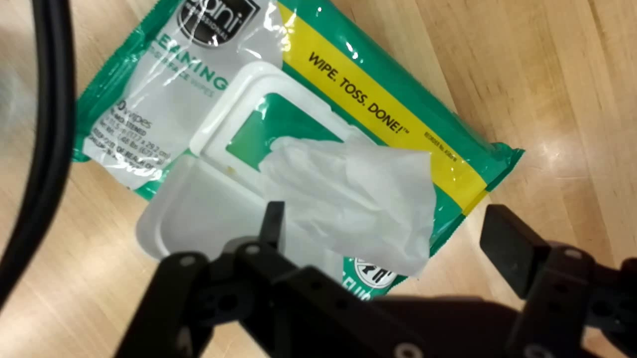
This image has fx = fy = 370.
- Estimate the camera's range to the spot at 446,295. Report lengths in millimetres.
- 297 millimetres
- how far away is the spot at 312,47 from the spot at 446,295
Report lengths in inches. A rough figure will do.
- 9 inches
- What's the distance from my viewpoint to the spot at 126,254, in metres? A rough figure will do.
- 0.26 metres
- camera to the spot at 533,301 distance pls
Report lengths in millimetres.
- 87 millimetres
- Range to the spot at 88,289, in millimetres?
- 265 millimetres
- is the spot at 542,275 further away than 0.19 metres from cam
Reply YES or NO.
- NO
